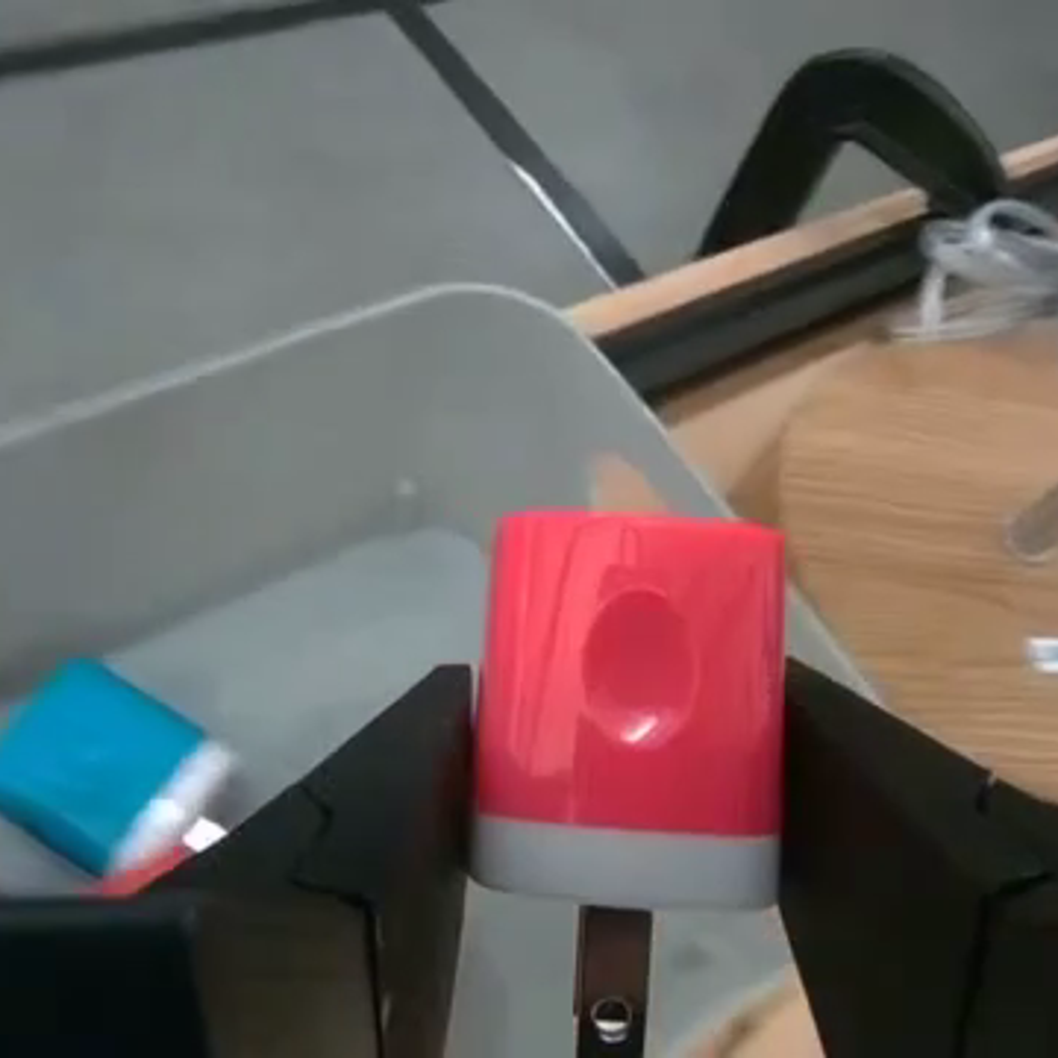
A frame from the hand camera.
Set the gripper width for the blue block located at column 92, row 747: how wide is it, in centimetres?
3.0 centimetres
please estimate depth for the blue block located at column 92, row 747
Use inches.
7.2 inches
